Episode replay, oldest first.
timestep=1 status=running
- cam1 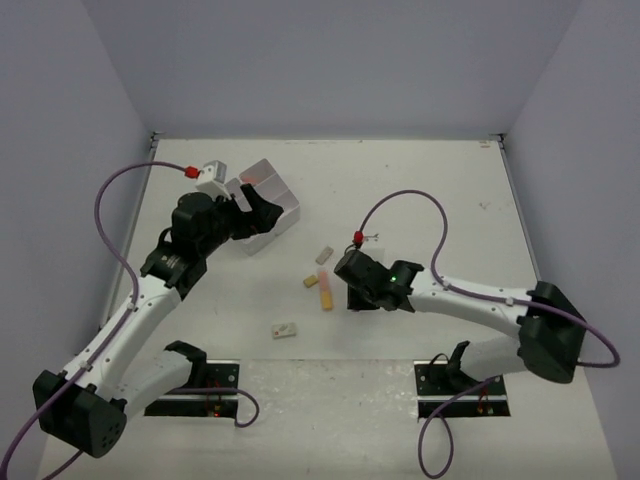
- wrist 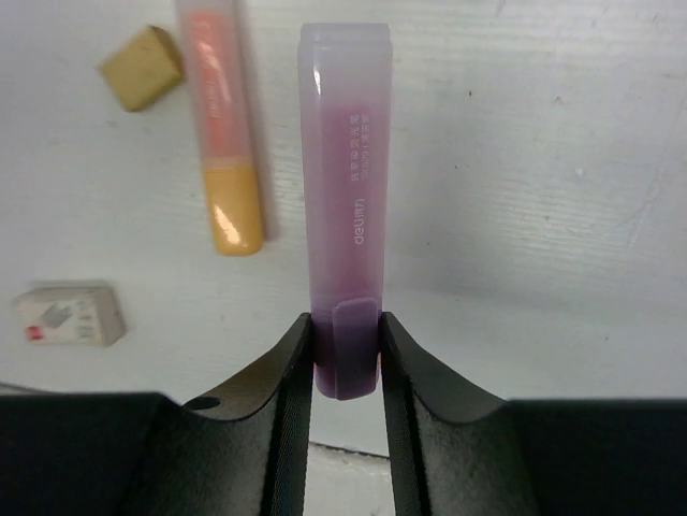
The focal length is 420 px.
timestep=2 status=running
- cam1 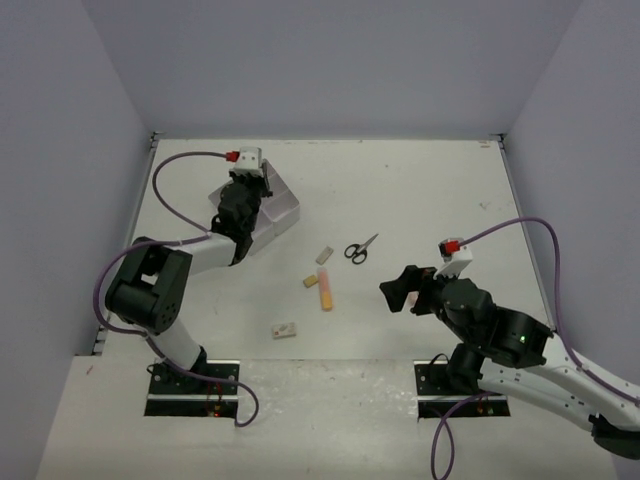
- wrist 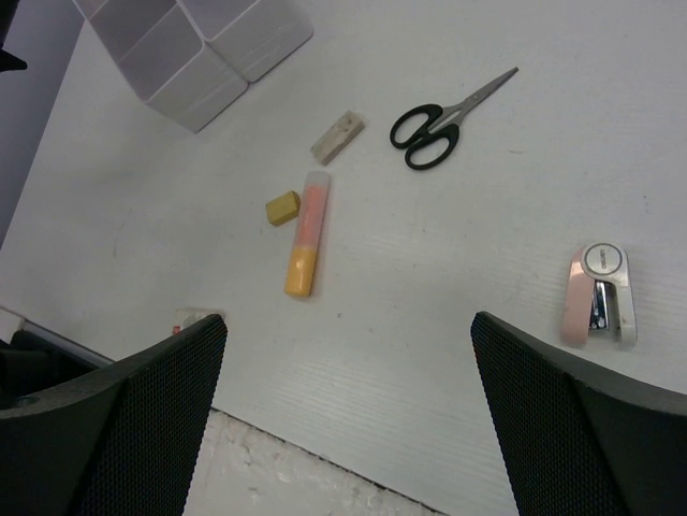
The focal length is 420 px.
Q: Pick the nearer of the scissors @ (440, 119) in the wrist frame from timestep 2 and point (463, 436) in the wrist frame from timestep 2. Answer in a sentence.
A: Point (463, 436) in the wrist frame from timestep 2 is closer to the camera.
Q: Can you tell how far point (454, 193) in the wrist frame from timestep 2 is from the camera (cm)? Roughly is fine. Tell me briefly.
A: Estimated at 34 cm.
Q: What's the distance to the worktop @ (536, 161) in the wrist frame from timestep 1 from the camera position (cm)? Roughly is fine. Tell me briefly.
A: Maybe 18 cm.
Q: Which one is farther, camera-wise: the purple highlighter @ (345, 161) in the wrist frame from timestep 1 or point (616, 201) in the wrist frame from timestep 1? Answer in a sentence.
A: Point (616, 201) in the wrist frame from timestep 1 is the more distant one.
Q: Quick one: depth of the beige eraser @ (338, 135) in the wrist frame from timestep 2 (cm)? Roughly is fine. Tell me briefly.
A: Somewhere near 39 cm.
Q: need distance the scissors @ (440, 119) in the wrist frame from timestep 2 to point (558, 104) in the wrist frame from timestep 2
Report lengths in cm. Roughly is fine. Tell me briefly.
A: Close to 9 cm.
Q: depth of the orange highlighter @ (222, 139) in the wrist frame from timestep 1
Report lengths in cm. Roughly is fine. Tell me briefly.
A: 18 cm or so.
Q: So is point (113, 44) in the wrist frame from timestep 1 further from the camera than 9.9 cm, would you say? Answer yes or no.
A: yes
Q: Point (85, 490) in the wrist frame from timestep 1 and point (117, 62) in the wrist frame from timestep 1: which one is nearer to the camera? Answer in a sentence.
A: Point (85, 490) in the wrist frame from timestep 1 sits closer.
